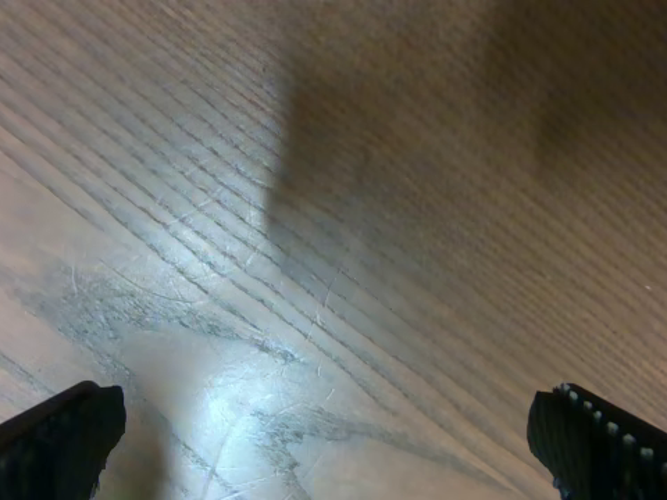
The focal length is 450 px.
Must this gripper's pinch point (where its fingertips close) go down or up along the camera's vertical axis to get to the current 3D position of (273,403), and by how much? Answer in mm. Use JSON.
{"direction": "down", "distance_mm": 28}

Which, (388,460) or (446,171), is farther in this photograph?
(388,460)

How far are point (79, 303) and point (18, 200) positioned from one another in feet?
0.141

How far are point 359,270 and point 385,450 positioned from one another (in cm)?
8.1

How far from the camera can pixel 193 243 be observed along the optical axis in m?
0.163

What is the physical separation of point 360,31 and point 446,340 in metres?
0.113

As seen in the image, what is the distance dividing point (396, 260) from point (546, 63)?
0.262ft

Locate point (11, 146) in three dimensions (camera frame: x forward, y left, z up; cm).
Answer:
(15.4, 11.2, 3.6)

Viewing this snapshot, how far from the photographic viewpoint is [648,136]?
0.148 metres

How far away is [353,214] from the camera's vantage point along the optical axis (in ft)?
0.520

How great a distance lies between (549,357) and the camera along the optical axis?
0.568 ft

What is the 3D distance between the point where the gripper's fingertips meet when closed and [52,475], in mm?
51

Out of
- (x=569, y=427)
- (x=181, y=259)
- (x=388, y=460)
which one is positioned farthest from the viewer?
(x=388, y=460)

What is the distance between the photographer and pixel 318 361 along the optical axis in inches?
6.92

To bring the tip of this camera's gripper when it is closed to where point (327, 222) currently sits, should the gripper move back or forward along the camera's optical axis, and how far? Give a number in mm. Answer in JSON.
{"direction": "forward", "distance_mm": 64}

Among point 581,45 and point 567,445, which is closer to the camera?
point 567,445

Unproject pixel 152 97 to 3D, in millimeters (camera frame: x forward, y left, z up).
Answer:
(148, 60, 50)

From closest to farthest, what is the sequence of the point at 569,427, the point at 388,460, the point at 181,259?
the point at 569,427
the point at 181,259
the point at 388,460

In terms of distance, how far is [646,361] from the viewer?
0.566 ft

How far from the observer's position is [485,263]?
16.3 cm

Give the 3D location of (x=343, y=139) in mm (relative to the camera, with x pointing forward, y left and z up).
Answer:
(151, -3, 37)

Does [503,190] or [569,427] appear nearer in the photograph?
[569,427]

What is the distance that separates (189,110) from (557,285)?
14.3cm

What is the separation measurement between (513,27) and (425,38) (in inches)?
1.07

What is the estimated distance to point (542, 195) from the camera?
0.155 meters

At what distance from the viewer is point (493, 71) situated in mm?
144

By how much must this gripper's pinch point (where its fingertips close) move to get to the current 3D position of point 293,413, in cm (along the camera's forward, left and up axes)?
(8.8, 1.4, -3.3)
